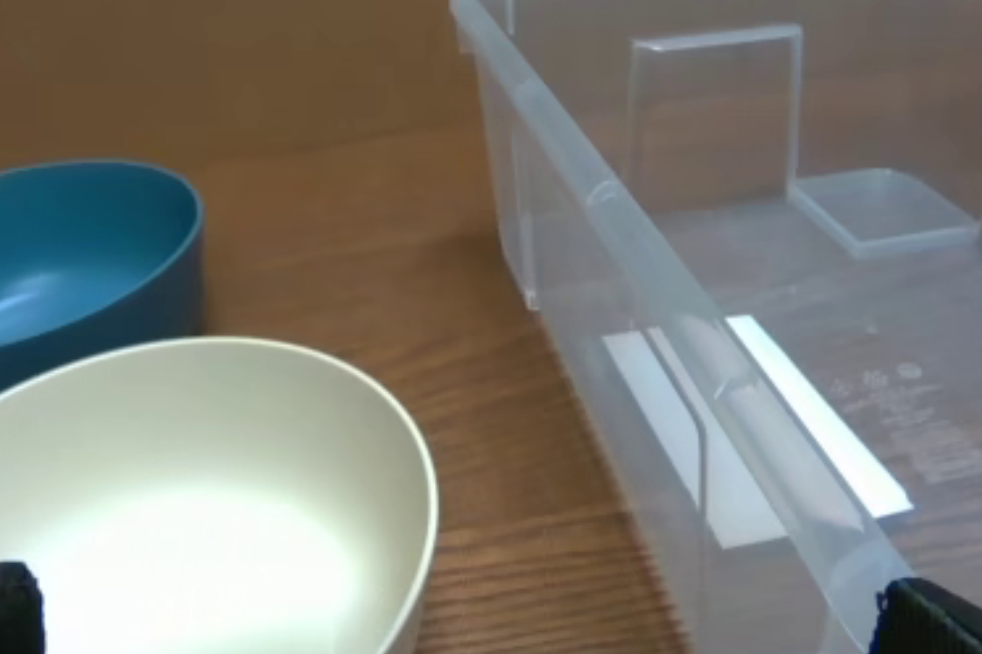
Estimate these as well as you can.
Q1. Is the blue bowl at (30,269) less than 100 cm from where the fingers end? True or false?
A1. true

